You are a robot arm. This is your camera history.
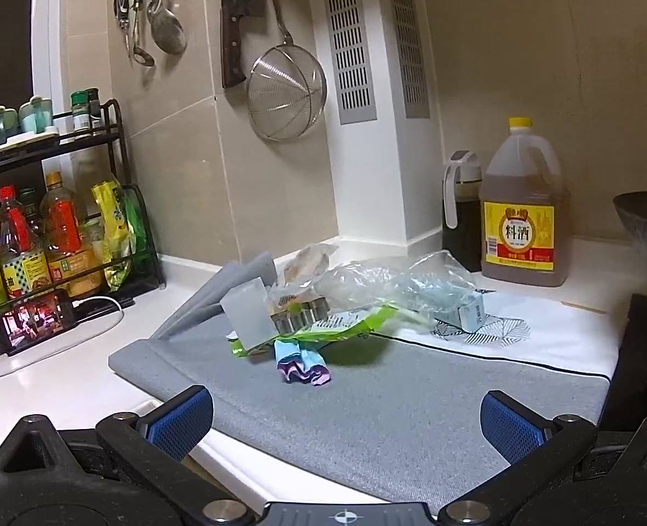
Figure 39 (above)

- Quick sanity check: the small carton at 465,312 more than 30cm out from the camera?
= yes
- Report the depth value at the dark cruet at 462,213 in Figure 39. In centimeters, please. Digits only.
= 64.3
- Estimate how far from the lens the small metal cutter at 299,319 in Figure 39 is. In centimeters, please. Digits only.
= 44.3
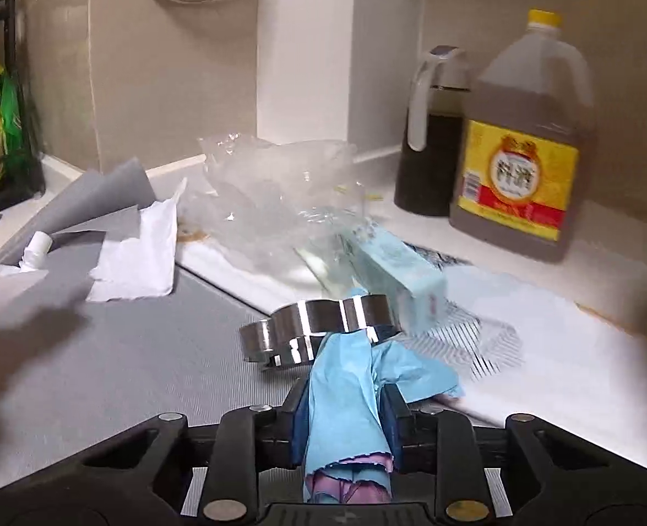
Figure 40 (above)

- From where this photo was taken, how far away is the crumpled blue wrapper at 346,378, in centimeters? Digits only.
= 13.5
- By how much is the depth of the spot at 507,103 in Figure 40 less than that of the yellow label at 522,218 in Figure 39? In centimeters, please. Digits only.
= 20.8
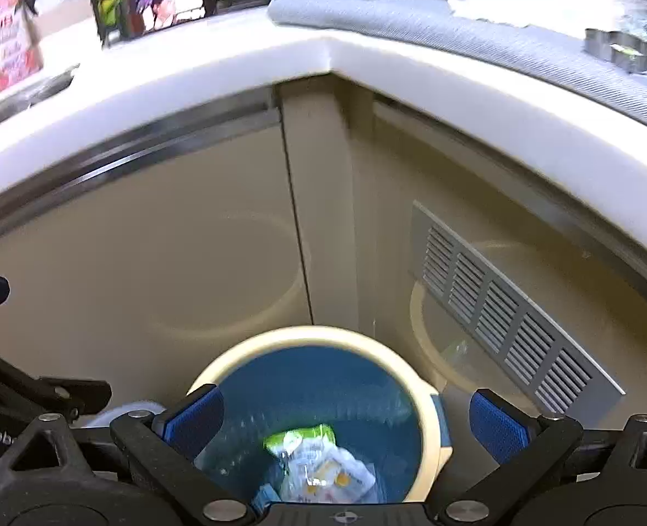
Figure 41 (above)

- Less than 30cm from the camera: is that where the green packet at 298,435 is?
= no
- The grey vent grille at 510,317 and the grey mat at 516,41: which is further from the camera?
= grey vent grille
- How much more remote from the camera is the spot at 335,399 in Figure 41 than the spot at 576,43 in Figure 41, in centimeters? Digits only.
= 24.1
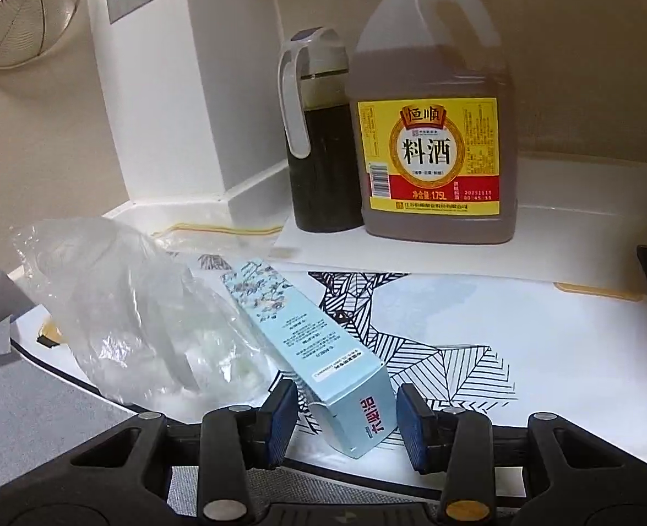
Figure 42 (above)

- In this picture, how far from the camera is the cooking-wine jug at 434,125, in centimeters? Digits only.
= 30.2
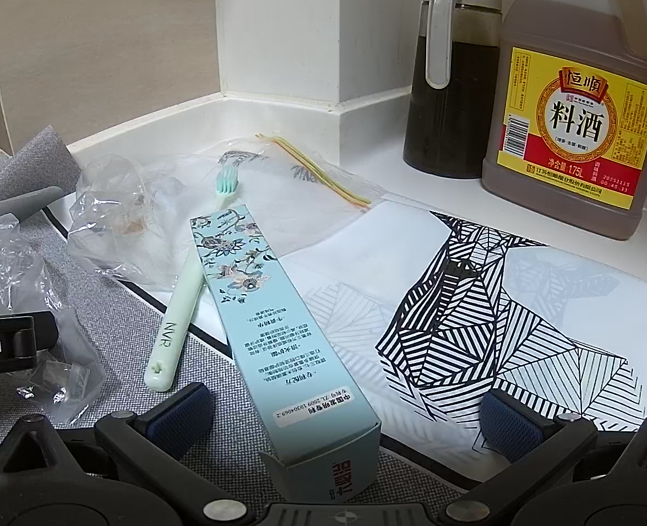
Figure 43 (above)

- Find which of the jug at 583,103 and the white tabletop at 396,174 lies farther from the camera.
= white tabletop
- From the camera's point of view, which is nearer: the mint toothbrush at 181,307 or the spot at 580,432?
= spot at 580,432
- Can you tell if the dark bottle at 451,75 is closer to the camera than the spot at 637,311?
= no
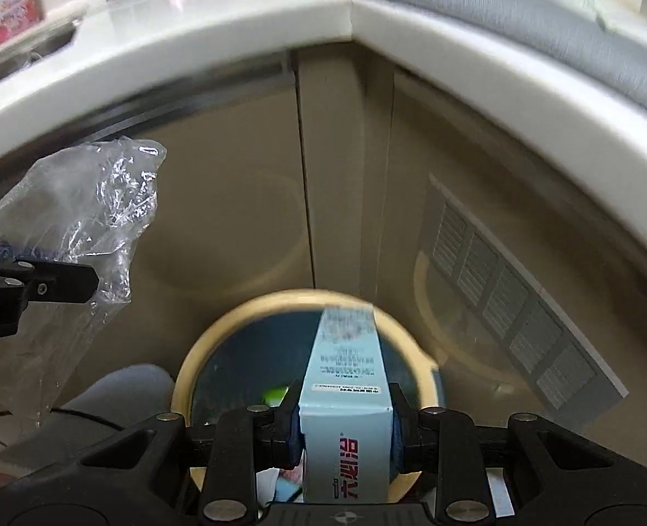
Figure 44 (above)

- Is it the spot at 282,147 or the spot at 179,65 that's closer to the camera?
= spot at 179,65
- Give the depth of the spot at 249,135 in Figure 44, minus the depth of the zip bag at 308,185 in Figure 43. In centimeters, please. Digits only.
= 6.2
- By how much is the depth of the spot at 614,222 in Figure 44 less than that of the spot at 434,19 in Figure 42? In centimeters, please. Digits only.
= 9.1
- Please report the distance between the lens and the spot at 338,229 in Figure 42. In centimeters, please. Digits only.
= 40.7
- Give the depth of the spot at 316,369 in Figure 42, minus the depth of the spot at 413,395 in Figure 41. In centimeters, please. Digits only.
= -29.2
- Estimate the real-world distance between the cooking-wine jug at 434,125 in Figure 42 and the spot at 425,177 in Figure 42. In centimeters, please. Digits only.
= 4.4
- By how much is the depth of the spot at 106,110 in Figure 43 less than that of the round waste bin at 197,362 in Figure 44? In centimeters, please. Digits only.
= 7.5
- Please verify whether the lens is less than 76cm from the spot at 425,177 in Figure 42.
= yes
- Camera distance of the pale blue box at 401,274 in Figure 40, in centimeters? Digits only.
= 25.6
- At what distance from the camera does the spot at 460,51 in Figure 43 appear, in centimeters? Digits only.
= 27.9
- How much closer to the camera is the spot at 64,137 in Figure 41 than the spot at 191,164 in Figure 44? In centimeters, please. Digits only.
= 8.6
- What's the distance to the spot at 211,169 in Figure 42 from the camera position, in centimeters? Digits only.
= 37.6
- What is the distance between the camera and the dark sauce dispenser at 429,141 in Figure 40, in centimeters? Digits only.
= 42.5
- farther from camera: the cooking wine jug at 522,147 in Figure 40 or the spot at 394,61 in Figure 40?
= spot at 394,61 in Figure 40
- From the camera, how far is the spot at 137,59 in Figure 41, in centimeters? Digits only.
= 37.9
